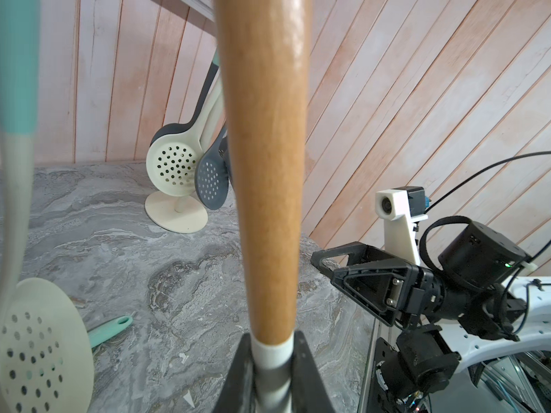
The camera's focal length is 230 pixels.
1. depth of the surface at [533, 93]
Round it.
51 centimetres
2. How much distance separates the camera from the surface at [519, 72]? Round it.
52 centimetres
3. Between the surface at [503, 246] and the surface at [540, 258], which is at greater depth?
The surface at [540, 258]
4. Need to know the nearer one: the surface at [173, 278] or the surface at [55, 313].
The surface at [55, 313]
5. What's the as-the-crow-flies distance from the surface at [173, 278] to the surface at [503, 246]? Round it.
46 centimetres
